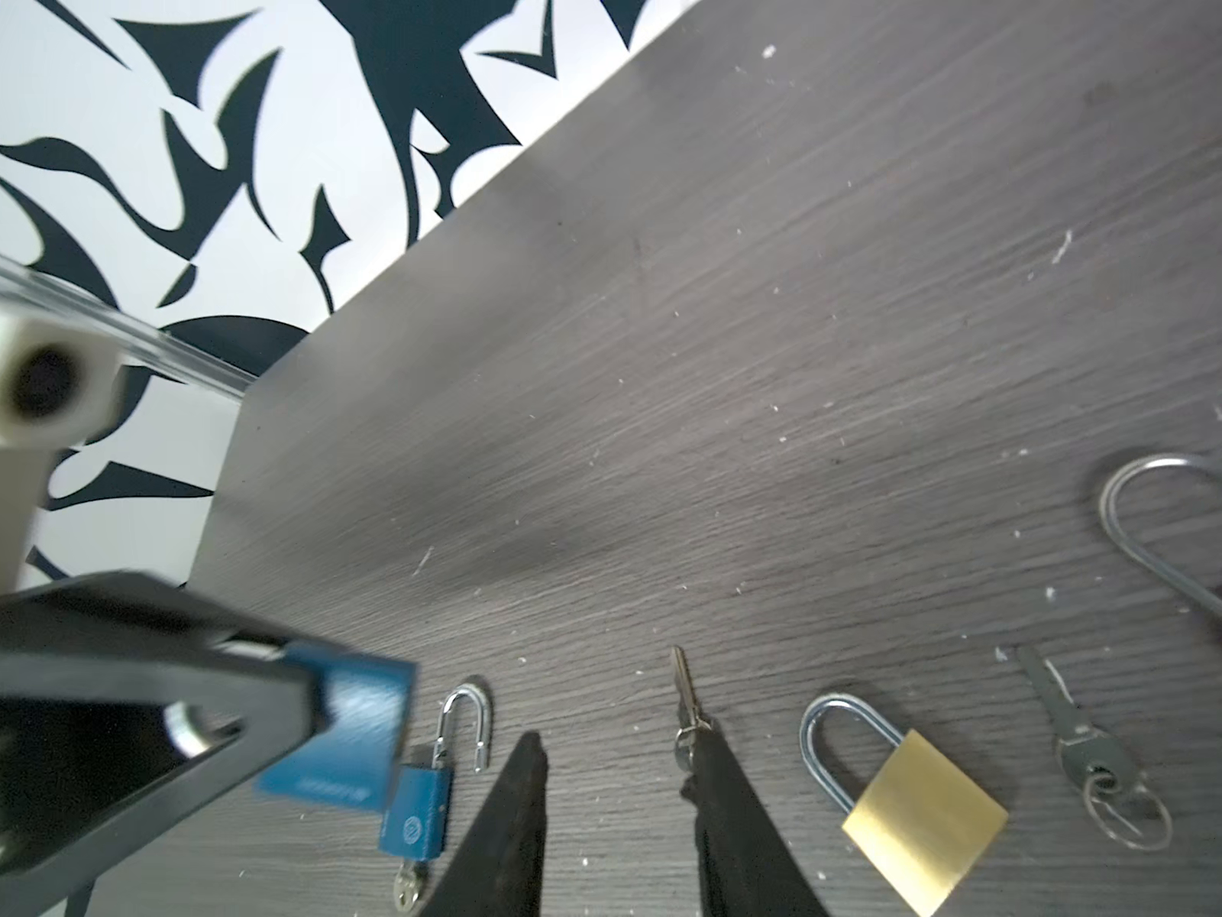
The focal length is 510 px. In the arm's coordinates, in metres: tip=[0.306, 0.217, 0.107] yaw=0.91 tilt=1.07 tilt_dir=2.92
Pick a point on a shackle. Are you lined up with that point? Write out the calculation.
Shackle: at (835, 701)
Spot straight below the gripper: (809, 743)
Offset right in the image ≈ 0.010 m
Offset up in the image ≈ 0.012 m
Image right, in the arm's axes = (cos(yaw), sin(yaw)) = (cos(0.91), sin(0.91)) = (0.614, 0.790)
Image up, in the arm's axes = (-sin(yaw), cos(yaw)) = (-0.790, 0.614)
Move = offset right * image right + offset up * image up = 0.010 * (0.614, 0.790) + 0.012 * (-0.790, 0.614) = (-0.003, 0.015) m
Target = tip + move = (0.306, 0.217) + (-0.003, 0.015) = (0.303, 0.232) m
Distance to move = sqrt((-0.003)^2 + 0.015^2) = 0.015 m
Lined up (within 0.02 m)? 0.015 < 0.02, so yes
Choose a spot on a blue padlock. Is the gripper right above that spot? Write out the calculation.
Blue padlock: at (412, 826)
Spot straight below the gripper: (809, 743)
Offset right in the image ≈ -0.186 m
Offset up in the image ≈ -0.032 m
Image right, in the arm's axes = (cos(yaw), sin(yaw)) = (cos(0.91), sin(0.91)) = (0.614, 0.790)
Image up, in the arm's axes = (-sin(yaw), cos(yaw)) = (-0.790, 0.614)
Move = offset right * image right + offset up * image up = -0.186 * (0.614, 0.790) + (-0.032) * (-0.790, 0.614) = (-0.089, -0.167) m
Target = tip + move = (0.306, 0.217) + (-0.089, -0.167) = (0.217, 0.050) m
Distance to move = sqrt((-0.089)^2 + (-0.167)^2) = 0.189 m
Lined up (within 0.02 m)? 0.189 >= 0.02, so no
